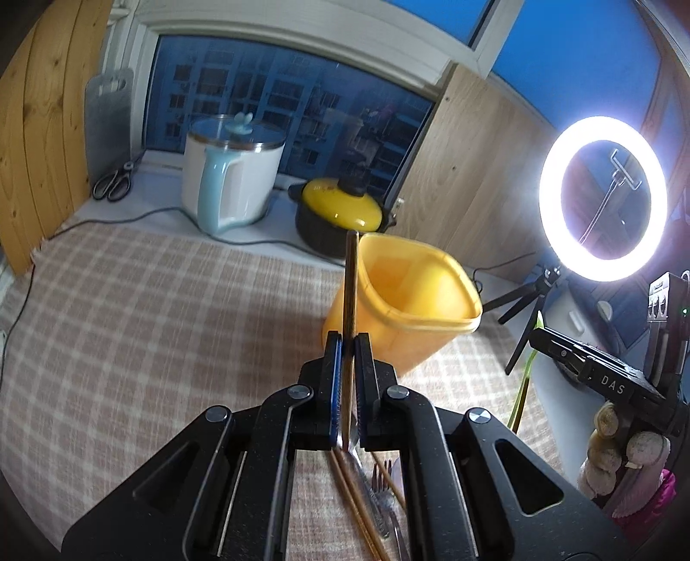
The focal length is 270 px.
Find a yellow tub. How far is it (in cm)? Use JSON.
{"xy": [418, 298], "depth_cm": 33.1}
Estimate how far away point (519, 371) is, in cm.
41.9
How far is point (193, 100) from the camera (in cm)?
41.1
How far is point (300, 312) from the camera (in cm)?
34.7
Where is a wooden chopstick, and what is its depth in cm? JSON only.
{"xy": [379, 462], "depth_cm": 21.7}
